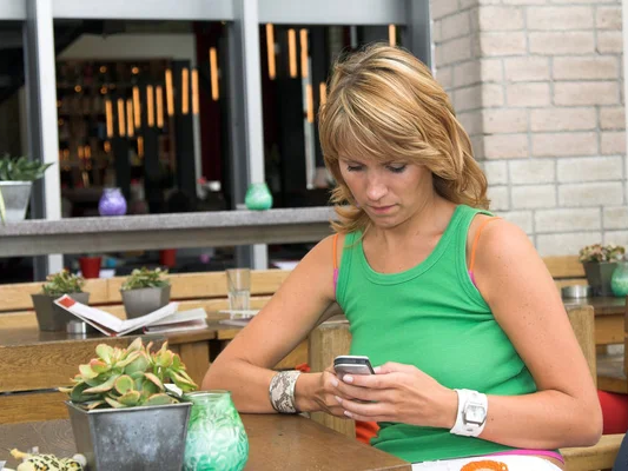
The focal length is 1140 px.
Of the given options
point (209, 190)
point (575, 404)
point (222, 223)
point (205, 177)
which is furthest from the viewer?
point (205, 177)

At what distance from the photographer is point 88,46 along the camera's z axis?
11576 millimetres

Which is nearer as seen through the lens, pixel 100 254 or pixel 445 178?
pixel 445 178

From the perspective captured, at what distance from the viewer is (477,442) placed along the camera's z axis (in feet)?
5.62

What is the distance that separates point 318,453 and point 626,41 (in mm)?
3546

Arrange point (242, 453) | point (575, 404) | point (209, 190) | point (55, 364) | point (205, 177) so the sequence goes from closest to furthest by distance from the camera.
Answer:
point (242, 453) → point (575, 404) → point (55, 364) → point (209, 190) → point (205, 177)

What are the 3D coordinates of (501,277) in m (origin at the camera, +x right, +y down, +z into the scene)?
(0.29, 0.07, 1.78)

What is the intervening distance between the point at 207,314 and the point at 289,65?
23.2 feet

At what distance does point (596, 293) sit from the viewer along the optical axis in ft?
11.7

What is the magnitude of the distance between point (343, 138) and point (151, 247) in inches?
107

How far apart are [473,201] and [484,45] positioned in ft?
8.98

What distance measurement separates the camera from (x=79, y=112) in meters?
11.8

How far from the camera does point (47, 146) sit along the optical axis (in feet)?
16.2

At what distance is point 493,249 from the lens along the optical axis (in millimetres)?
1801

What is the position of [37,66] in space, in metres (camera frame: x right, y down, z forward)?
(-1.20, -0.73, 4.95)

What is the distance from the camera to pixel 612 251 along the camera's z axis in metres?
3.60

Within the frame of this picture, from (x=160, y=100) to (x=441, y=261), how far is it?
10.2 m

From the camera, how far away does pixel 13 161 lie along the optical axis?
4.34 m

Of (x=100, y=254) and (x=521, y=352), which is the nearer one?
(x=521, y=352)

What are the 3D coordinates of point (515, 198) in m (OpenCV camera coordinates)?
(0.82, -0.15, 4.63)

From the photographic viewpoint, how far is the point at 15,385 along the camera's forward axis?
2.73 m

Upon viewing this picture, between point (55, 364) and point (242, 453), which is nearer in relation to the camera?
point (242, 453)

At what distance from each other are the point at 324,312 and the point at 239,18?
11.3 feet
